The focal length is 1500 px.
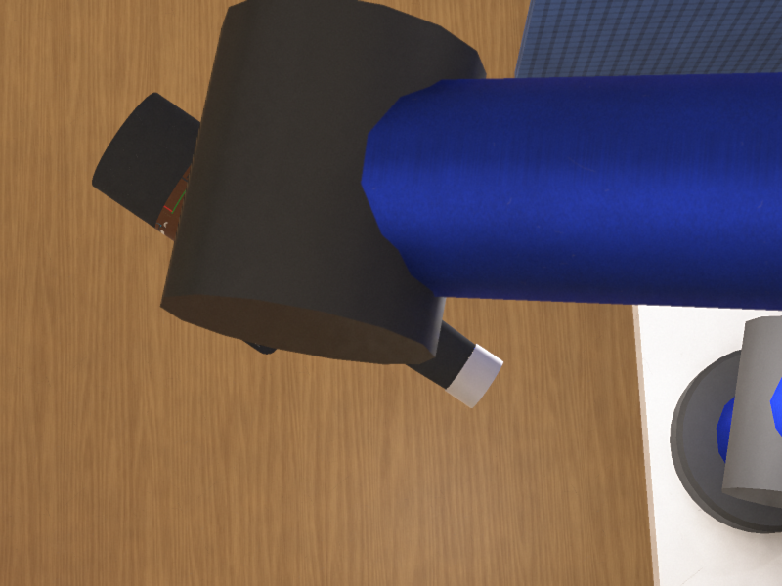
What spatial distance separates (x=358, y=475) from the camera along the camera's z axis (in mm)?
1865

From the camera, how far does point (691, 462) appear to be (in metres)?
1.083

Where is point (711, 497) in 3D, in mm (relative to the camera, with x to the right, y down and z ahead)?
(229, 147, 1078)

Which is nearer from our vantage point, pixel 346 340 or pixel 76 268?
pixel 346 340

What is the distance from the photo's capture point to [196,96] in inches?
77.39

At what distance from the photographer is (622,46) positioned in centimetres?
183.4

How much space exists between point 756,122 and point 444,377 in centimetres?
34.3

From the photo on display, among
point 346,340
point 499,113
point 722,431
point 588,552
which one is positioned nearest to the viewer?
point 499,113

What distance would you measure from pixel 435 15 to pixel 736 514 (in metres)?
1.069

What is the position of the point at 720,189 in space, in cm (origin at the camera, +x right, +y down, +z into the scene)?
(10.2, -3.2, 46.7)

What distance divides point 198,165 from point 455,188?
0.099 m

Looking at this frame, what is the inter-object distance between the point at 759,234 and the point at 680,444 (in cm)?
64.2

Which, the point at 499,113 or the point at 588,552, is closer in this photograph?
the point at 499,113

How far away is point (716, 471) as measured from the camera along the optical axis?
1.082m

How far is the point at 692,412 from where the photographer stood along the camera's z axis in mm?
1090

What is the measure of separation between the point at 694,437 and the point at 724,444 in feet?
0.096

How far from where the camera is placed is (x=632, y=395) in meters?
1.883

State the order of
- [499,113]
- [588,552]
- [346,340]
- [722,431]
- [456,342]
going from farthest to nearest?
1. [588,552]
2. [722,431]
3. [456,342]
4. [346,340]
5. [499,113]

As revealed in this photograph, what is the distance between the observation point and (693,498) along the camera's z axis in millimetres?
1103

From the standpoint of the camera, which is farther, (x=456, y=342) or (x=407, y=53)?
(x=456, y=342)

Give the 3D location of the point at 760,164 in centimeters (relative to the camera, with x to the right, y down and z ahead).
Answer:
(11.4, -4.0, 46.3)

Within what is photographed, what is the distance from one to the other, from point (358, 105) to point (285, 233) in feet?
0.169

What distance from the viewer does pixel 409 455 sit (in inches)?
73.59
